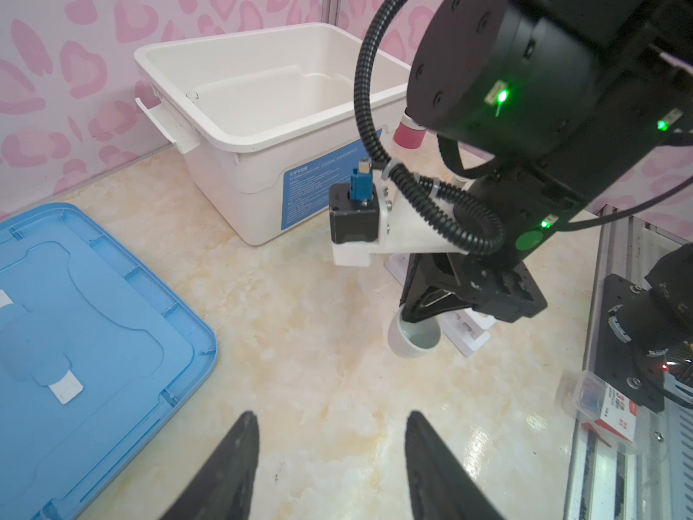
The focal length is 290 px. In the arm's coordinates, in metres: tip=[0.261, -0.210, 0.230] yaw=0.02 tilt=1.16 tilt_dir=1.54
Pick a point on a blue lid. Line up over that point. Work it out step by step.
Blue lid: pixel (68, 352)
Spot straight below the gripper: (297, 488)
Offset right in the picture ~ -0.242 m
Offset up in the picture ~ 0.108 m
Picture right, in the arm's axes = (cos(yaw), sin(yaw)) = (cos(0.02), sin(0.02)) = (1.000, 0.020)
Picture up, in the arm's axes = (-sin(yaw), cos(yaw)) = (-0.020, 1.000)
Move = offset right * picture right + offset up * picture up = -0.242 * (1.000, 0.020) + 0.108 * (-0.020, 1.000) = (-0.244, 0.103) m
Goal = tip + move = (0.261, -0.210) + (-0.244, 0.103) = (0.017, -0.107) m
Distance to move = sqrt((-0.244)**2 + 0.103**2) = 0.265 m
Lined up before moving (within 0.02 m)? 0.265 >= 0.02, so no
